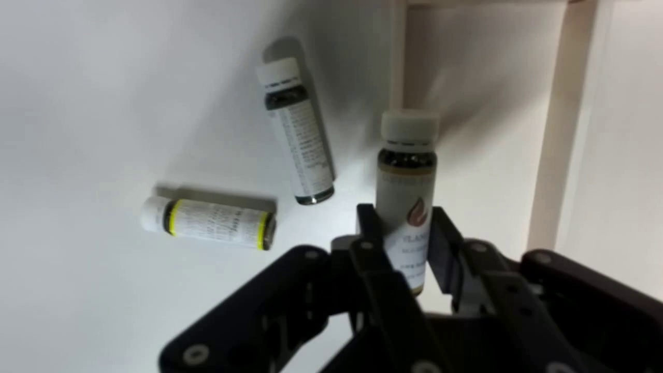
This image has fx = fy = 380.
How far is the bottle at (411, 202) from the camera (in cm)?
15.3
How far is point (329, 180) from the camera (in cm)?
21.6
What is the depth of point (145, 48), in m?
0.213
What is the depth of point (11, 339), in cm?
30.0
